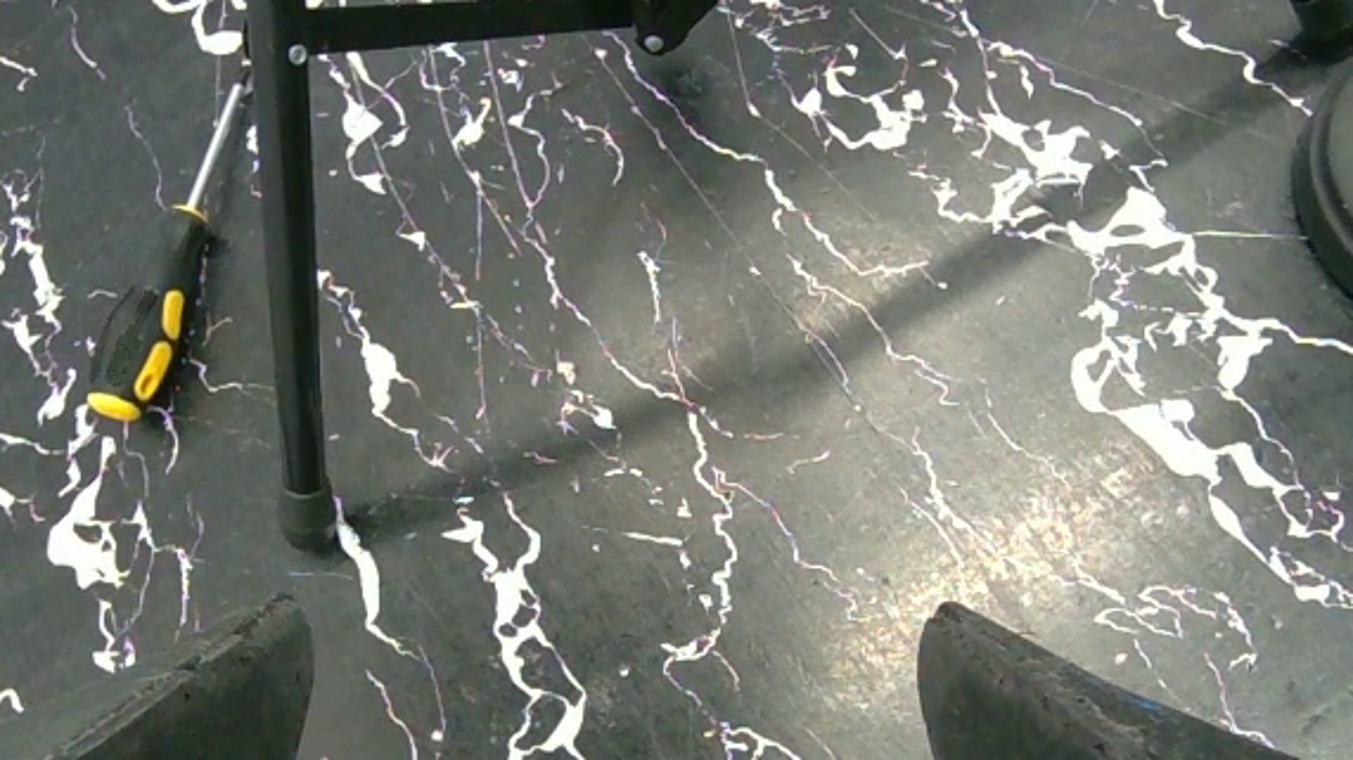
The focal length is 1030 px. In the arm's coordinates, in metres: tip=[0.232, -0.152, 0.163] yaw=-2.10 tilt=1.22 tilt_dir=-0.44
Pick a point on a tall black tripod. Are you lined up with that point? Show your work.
Tall black tripod: pixel (657, 3)
Spot straight below the gripper: (745, 729)
Gap right in the picture: about -0.016 m
Gap up in the picture: about 0.227 m
Picture right, in the arm's axes = (cos(yaw), sin(yaw)) = (cos(-2.10), sin(-2.10)) = (-0.505, -0.863)
Picture up, in the arm's axes = (-sin(yaw), cos(yaw)) = (0.863, -0.505)
Move = gap right * picture right + gap up * picture up = -0.016 * (-0.505, -0.863) + 0.227 * (0.863, -0.505) = (0.204, -0.101) m
Goal = tip + move = (0.232, -0.152) + (0.204, -0.101) = (0.436, -0.253) m
Length of the move = sqrt(0.204^2 + (-0.101)^2) = 0.228 m
Lined up (within 0.02 m)? 0.228 >= 0.02, so no
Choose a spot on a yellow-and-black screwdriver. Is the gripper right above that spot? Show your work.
Yellow-and-black screwdriver: pixel (140, 346)
Spot straight below the gripper: (745, 729)
Gap right in the picture: about -0.208 m
Gap up in the picture: about 0.136 m
Picture right, in the arm's axes = (cos(yaw), sin(yaw)) = (cos(-2.10), sin(-2.10)) = (-0.505, -0.863)
Picture up, in the arm's axes = (-sin(yaw), cos(yaw)) = (0.863, -0.505)
Move = gap right * picture right + gap up * picture up = -0.208 * (-0.505, -0.863) + 0.136 * (0.863, -0.505) = (0.222, 0.111) m
Goal = tip + move = (0.232, -0.152) + (0.222, 0.111) = (0.454, -0.041) m
Length of the move = sqrt(0.222^2 + 0.111^2) = 0.248 m
Lined up (within 0.02 m)? 0.248 >= 0.02, so no
